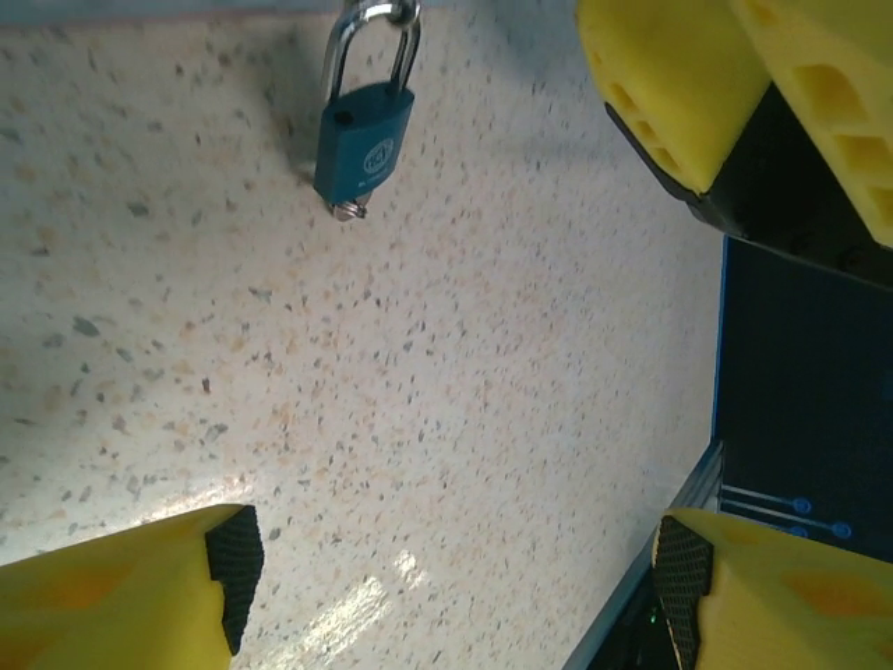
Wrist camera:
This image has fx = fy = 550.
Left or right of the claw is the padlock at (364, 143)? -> I'd say left.
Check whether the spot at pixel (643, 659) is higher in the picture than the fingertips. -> No.
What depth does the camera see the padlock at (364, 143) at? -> I'd say 128 millimetres.
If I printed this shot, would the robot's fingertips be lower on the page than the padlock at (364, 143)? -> Yes.
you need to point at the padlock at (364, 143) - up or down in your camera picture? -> Camera frame says up.
